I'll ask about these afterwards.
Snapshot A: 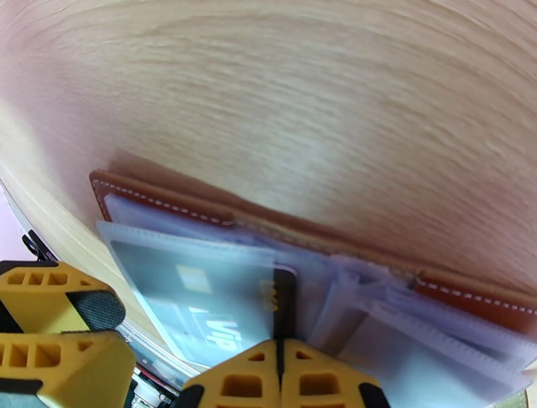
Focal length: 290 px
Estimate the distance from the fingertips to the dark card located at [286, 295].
about 0.033 m
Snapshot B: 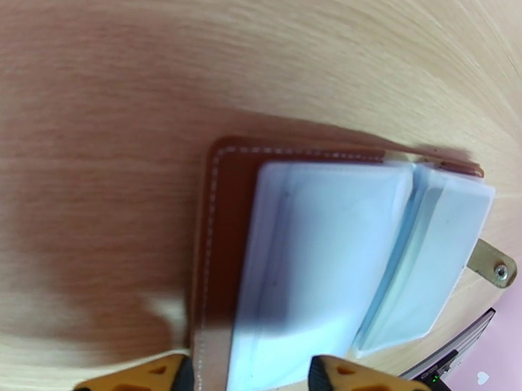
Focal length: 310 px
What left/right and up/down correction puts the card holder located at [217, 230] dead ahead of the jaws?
left 0.009 m; up 0.049 m
